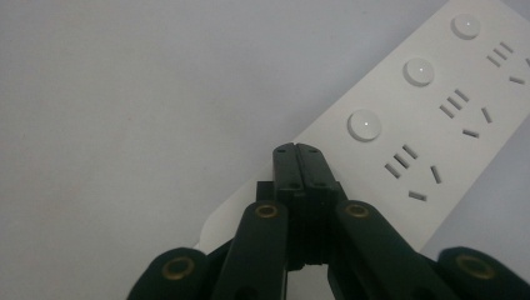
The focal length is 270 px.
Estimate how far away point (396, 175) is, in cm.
11.2
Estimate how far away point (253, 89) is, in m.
0.15
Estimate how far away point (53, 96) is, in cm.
14.4
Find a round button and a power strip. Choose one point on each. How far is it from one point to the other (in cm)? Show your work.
Round button: pixel (363, 121), depth ≈ 11.8 cm
Power strip: pixel (413, 134), depth ≈ 11.9 cm
Offset in the image plane ≈ 2.3 cm
Depth offset = 11.9 − 11.8 = 0.1 cm
Straight-line distance = √(offset in the image plane² + depth offset²) = √(2.3² + 0.1²) = 2.3 cm
